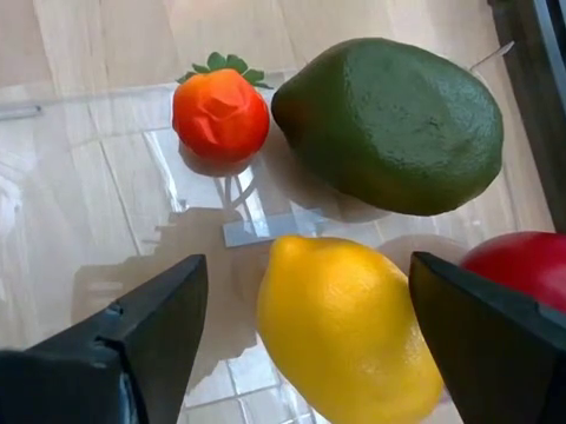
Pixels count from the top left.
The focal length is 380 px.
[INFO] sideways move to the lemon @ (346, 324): Right 10 mm
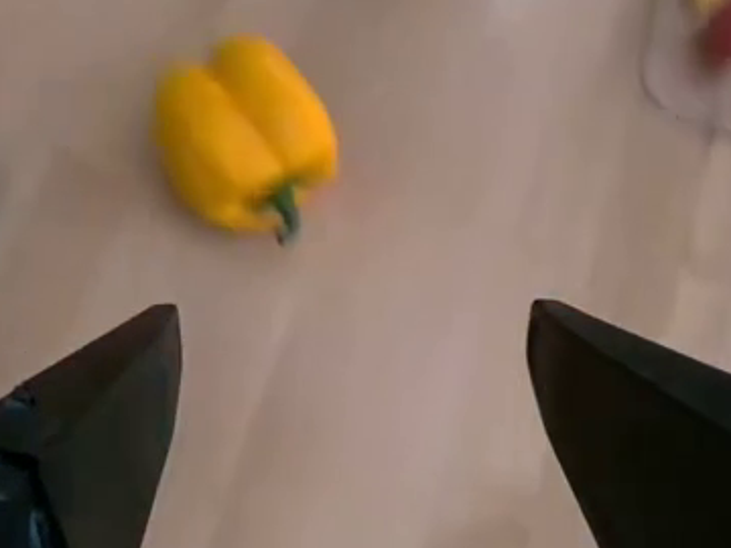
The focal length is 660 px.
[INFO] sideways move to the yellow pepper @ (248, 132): Left 25 mm
